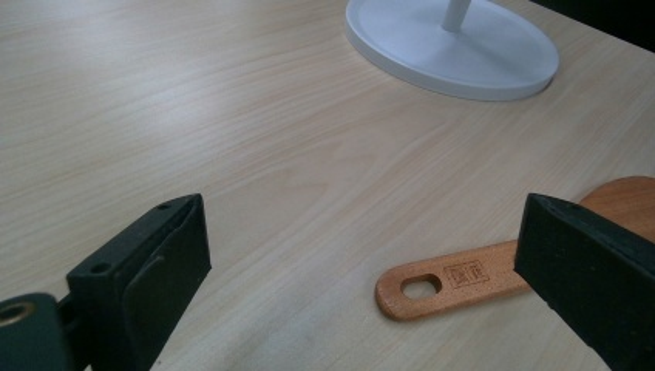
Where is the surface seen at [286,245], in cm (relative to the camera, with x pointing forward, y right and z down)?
(16.7, -2.1, 2.9)

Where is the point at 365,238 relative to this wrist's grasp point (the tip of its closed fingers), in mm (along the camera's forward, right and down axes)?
(62, 10, 20)

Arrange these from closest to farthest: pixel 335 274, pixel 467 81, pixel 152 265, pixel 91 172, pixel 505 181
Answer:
pixel 152 265, pixel 335 274, pixel 91 172, pixel 505 181, pixel 467 81

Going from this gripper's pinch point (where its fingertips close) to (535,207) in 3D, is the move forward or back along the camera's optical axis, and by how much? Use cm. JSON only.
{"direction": "back", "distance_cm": 2.8}

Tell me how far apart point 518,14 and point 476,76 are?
0.656 feet

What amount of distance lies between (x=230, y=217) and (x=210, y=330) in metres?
0.056

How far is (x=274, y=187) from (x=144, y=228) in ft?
0.389

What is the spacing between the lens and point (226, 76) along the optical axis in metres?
0.253

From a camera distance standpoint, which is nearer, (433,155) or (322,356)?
(322,356)

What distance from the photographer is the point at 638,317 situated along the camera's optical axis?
0.061m

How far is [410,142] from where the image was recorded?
227 mm

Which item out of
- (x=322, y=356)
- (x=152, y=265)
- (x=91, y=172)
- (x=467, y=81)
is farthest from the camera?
(x=467, y=81)

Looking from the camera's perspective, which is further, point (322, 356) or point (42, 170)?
point (42, 170)

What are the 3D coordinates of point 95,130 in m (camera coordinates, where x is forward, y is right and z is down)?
(0.202, -0.142, -0.034)

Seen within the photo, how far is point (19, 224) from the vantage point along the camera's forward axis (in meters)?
0.158

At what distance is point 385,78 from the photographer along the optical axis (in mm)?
275

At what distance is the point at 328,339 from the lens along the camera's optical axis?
0.462 ft

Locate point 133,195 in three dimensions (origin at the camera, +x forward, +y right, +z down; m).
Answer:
(0.176, -0.102, 0.005)

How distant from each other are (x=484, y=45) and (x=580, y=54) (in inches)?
4.82

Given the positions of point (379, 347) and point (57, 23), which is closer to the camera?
point (379, 347)

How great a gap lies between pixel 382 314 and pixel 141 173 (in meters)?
0.148

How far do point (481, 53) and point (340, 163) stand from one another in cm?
19.2

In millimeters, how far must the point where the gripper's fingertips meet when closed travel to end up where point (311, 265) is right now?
60

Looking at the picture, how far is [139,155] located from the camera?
0.194m

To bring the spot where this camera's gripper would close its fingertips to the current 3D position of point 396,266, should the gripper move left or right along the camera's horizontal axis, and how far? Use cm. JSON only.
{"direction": "right", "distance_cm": 2.3}

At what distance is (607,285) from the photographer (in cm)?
6.7

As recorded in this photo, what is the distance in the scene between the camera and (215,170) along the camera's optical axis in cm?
19.3
